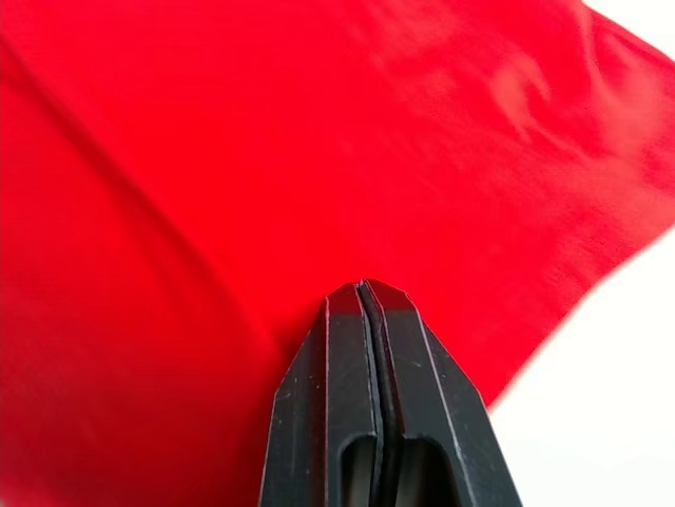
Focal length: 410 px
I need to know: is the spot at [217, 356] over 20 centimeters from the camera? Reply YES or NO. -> NO
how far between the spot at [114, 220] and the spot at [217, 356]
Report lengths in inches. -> approximately 1.6 inches
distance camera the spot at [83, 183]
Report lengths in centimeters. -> approximately 9.6 centimeters
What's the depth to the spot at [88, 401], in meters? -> approximately 0.078 meters
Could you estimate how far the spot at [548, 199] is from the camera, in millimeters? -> approximately 124 millimeters
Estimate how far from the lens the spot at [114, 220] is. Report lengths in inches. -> approximately 3.7 inches
